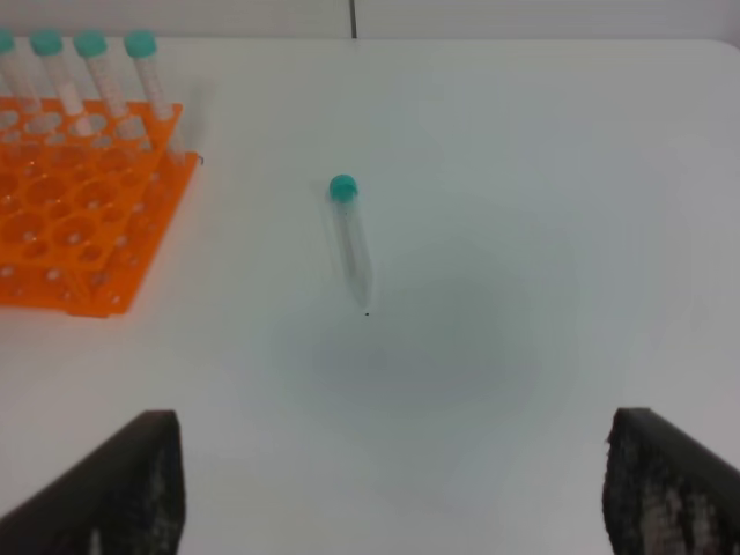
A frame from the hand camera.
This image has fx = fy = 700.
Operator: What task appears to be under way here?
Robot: Placing capped tubes in a rack
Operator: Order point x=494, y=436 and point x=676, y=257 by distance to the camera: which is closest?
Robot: It looks like point x=494, y=436 is nearer.
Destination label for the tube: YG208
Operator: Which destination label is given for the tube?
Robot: The tube's destination label is YG208.
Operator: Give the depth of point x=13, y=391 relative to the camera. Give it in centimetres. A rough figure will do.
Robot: About 44 centimeters from the camera.
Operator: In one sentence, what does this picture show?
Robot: It shows a gripper's view of a pale tabletop with a loose teal-capped tube and an orange rack holding more tubes.
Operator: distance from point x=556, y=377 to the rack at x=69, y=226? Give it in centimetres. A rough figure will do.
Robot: About 32 centimeters.
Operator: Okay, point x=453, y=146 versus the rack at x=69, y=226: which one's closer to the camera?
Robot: Going with the rack at x=69, y=226.
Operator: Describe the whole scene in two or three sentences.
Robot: A clear tube with a teal cap lies on a plain, pale surface. To the left is an orange rack with round holes, holding a row of similar capped tubes along its far side. Dark, blurry gripper fingers show at the two lower corners.
